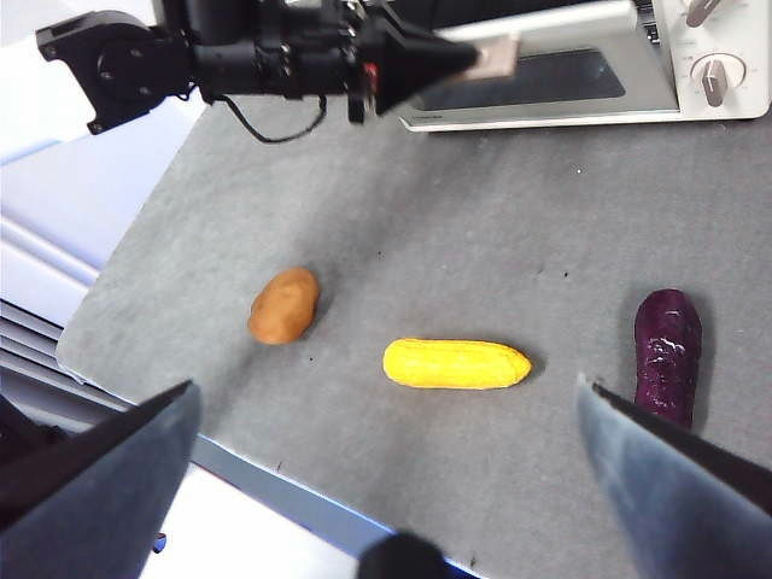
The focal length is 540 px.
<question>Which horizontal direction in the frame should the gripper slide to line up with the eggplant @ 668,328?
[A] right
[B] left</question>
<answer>A</answer>
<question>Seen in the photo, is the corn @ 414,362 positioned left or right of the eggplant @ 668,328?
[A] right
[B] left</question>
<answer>B</answer>
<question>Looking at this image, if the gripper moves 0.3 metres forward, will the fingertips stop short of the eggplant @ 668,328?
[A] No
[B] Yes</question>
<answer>A</answer>
